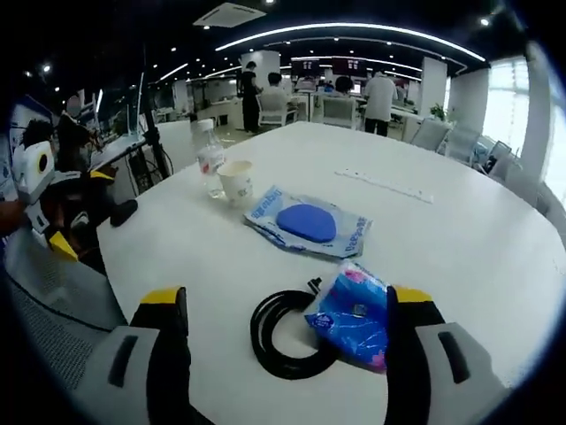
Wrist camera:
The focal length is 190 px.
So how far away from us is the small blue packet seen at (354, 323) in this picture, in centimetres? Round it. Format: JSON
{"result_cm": 16}
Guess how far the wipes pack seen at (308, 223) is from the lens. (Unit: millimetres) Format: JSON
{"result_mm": 324}
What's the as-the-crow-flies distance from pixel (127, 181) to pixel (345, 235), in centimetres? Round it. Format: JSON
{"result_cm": 176}
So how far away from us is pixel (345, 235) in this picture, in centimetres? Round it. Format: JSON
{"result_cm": 30}
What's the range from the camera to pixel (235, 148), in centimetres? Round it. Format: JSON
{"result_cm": 71}
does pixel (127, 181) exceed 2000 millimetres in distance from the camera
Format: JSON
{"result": false}
